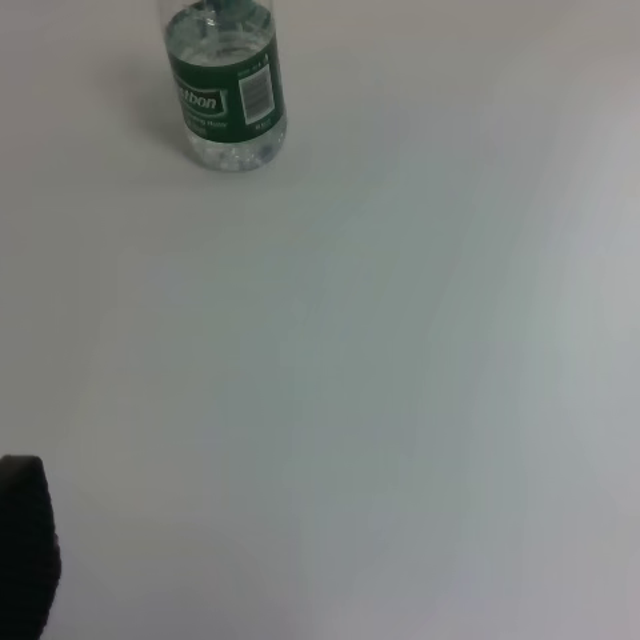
> How far do the arm's fingertips sit from the bottle at x=220, y=40?
36.6 cm
> How far forward along the gripper's pointing direction does the green label at x=232, y=103 sit relative to the gripper's fingertips?
36.4 cm
> Q: in the gripper frame, how should the end effector translate to align with the green label at x=232, y=103?
8.0 cm to the left, then 1.6 cm up
